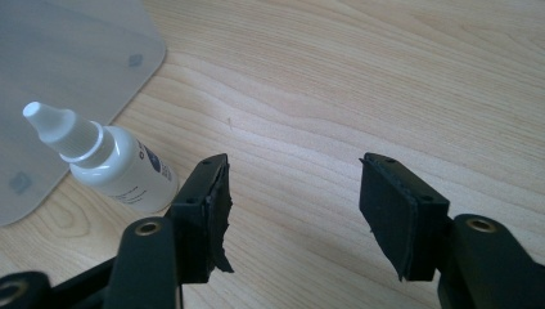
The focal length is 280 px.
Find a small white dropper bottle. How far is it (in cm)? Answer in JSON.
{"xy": [116, 165], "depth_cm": 12.2}
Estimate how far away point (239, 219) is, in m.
0.153
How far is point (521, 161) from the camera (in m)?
0.144
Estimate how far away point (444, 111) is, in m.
0.164
